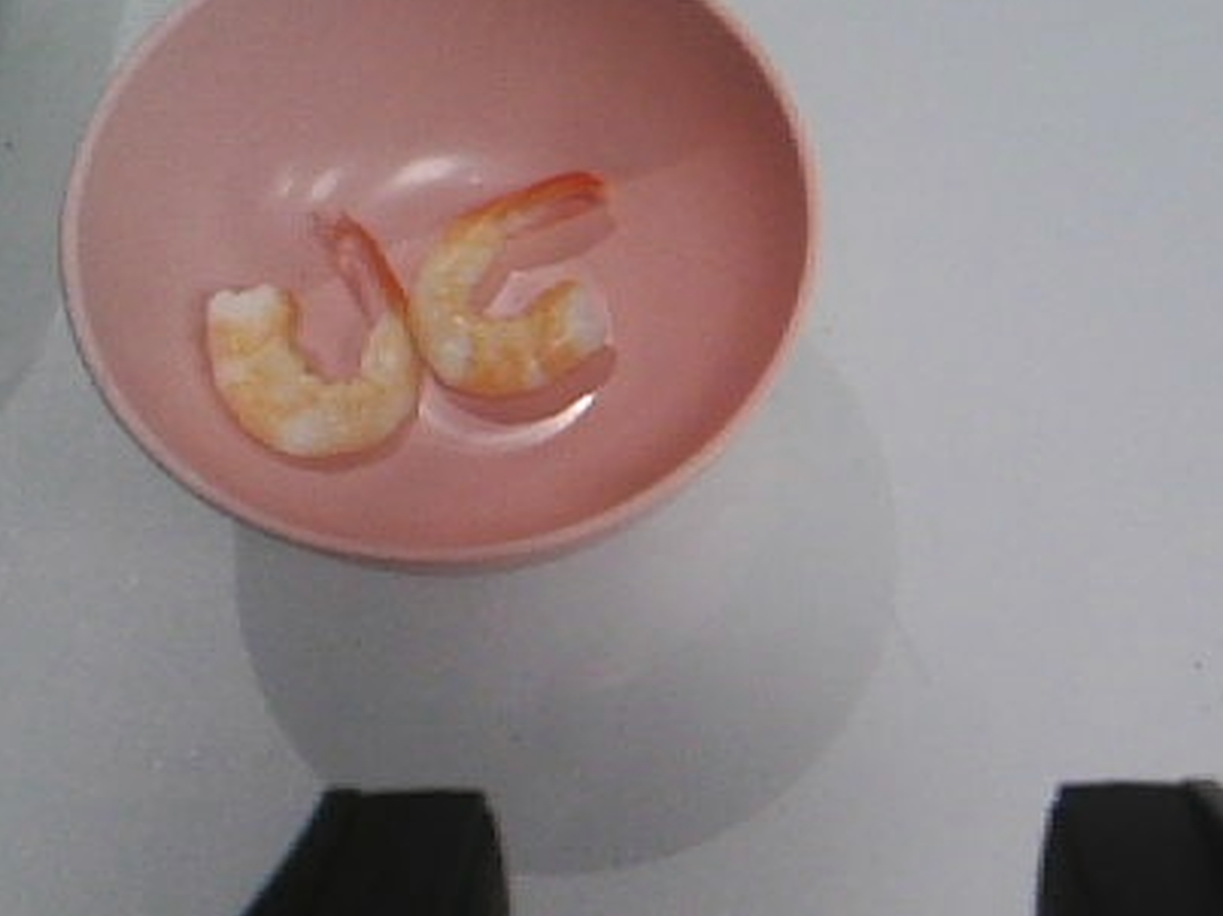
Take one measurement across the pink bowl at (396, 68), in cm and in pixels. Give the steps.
Real span ≈ 13.2 cm
Edge pixels: (65, 236), (811, 236)
Span in the image = 811 − 65 = 746 px
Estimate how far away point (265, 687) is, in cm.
30.1
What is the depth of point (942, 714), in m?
0.307
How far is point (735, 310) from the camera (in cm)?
29.4
